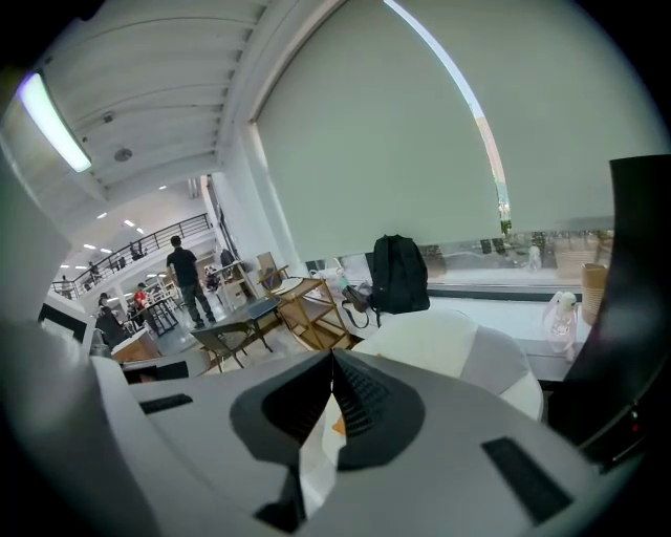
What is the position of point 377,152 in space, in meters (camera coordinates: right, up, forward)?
(0.240, 0.662, 0.742)

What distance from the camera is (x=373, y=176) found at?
2.716 feet

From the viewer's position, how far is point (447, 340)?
0.55 metres

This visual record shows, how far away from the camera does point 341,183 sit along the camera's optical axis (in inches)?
38.95

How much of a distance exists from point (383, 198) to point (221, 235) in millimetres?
6461

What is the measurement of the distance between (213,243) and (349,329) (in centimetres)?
702.6

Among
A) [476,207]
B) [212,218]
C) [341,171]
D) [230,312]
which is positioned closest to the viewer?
[476,207]

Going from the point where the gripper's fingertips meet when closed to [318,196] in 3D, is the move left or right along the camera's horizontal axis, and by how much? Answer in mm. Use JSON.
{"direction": "left", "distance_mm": 123}

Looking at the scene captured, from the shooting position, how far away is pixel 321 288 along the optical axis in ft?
4.82

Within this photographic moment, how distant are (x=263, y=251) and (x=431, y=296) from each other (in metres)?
1.93

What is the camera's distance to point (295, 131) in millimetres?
1017

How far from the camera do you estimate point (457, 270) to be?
1.06 m

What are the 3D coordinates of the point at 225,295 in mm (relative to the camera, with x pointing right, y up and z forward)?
(-1790, -385, 2302)

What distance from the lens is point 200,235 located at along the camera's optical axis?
533.1cm

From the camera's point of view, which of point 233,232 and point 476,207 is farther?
point 233,232

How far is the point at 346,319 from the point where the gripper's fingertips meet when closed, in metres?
1.19

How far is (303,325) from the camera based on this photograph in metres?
1.04

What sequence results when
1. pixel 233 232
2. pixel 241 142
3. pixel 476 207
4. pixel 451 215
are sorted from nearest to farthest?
1. pixel 476 207
2. pixel 451 215
3. pixel 241 142
4. pixel 233 232

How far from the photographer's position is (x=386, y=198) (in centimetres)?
84.2

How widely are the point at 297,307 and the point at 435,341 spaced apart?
43.61 inches

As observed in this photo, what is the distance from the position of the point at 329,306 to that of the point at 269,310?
0.82 meters

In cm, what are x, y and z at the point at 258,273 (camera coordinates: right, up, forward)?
(-129.2, -2.3, 253.5)

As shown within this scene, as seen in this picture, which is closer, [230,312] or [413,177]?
[413,177]

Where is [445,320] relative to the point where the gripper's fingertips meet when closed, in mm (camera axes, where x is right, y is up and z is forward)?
(484, -157, 482)

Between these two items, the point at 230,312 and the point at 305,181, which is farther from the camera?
the point at 230,312

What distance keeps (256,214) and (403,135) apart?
1625 millimetres

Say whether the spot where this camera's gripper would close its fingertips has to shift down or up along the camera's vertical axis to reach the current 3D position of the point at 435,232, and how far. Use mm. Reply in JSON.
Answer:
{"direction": "up", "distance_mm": 263}
